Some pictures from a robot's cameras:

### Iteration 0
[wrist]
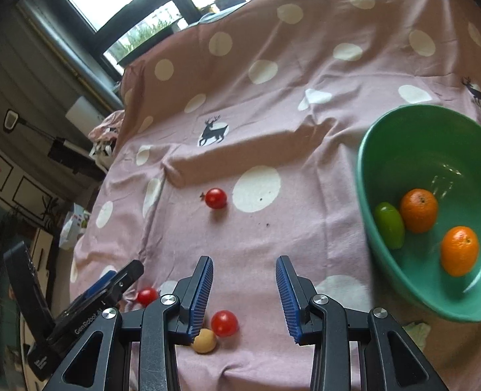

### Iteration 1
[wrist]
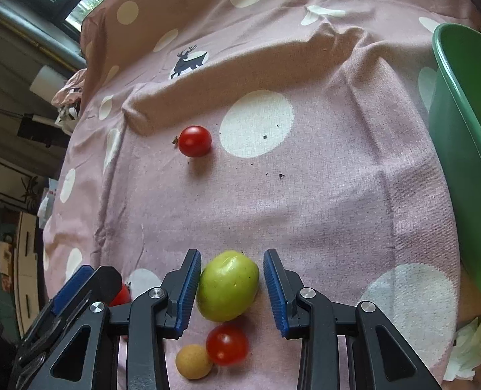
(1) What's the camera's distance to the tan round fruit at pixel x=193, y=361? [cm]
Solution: 9.9 cm
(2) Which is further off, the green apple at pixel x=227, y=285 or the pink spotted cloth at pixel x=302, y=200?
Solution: the pink spotted cloth
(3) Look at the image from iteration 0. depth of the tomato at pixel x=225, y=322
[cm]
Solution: 16.6 cm
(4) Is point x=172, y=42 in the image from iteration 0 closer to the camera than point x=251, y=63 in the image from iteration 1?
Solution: no
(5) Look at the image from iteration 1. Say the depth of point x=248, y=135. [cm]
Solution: 16.5 cm
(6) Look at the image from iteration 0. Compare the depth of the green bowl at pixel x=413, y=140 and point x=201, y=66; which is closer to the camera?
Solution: the green bowl at pixel x=413, y=140
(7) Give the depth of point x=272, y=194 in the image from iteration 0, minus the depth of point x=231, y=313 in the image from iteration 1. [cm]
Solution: 15.5 cm
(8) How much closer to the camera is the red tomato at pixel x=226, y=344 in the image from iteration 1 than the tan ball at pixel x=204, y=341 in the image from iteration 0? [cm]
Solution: 6.5 cm
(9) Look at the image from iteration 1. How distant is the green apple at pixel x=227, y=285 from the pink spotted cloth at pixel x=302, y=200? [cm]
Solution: 7.1 cm
